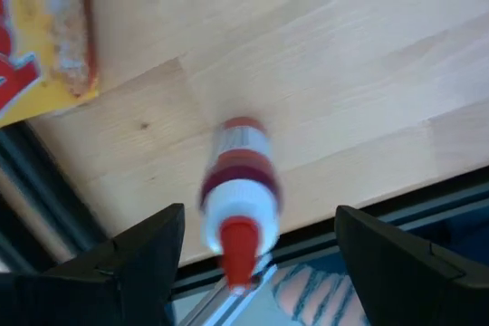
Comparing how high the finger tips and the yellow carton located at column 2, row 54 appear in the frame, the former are lower.
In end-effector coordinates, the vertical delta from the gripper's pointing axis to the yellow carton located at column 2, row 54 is 5.7 cm up.
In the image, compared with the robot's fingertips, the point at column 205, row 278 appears lower.
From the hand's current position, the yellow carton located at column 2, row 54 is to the left.
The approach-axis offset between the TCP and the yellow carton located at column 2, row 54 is 1.6 cm.
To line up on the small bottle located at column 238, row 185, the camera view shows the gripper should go up.
